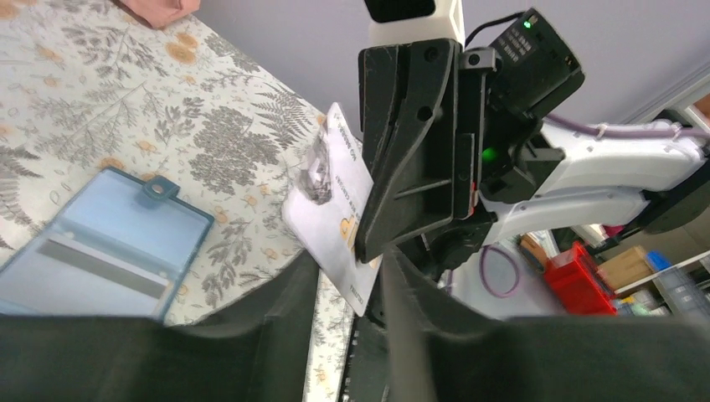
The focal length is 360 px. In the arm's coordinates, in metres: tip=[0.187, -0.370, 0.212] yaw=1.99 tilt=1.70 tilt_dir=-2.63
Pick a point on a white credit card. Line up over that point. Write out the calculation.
White credit card: at (324, 205)
Going straight down, the gripper lands at: (349, 251)
Gap right in the picture ≈ -0.022 m
Gap up in the picture ≈ 0.000 m
Picture right, in the arm's axes = (cos(yaw), sin(yaw)) = (cos(1.99), sin(1.99)) = (-0.407, 0.913)
Picture up, in the arm's axes = (-sin(yaw), cos(yaw)) = (-0.913, -0.407)
Move = gap right × picture right + gap up × picture up = -0.022 × (-0.407, 0.913) + 0.000 × (-0.913, -0.407) = (0.009, -0.020) m
Goal = tip + move = (0.187, -0.370) + (0.009, -0.020) = (0.196, -0.390) m
Length of the move = √(0.009² + (-0.020)²) = 0.022 m
Lined up before the move (within 0.02 m)? 0.022 ≥ 0.02, so no
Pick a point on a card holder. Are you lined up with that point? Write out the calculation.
Card holder: at (105, 263)
Going straight down, the gripper lands at: (349, 251)
Gap right in the picture ≈ -0.094 m
Gap up in the picture ≈ 0.071 m (measured parallel to the ground, though from here the point appears below the landing spot)
Picture right, in the arm's axes = (cos(yaw), sin(yaw)) = (cos(1.99), sin(1.99)) = (-0.407, 0.913)
Picture up, in the arm's axes = (-sin(yaw), cos(yaw)) = (-0.913, -0.407)
Move = gap right × picture right + gap up × picture up = -0.094 × (-0.407, 0.913) + 0.071 × (-0.913, -0.407) = (-0.027, -0.115) m
Goal = tip + move = (0.187, -0.370) + (-0.027, -0.115) = (0.160, -0.485) m
Length of the move = √((-0.027)² + (-0.115)²) = 0.118 m
Lined up (within 0.02 m)? 0.118 ≥ 0.02, so no
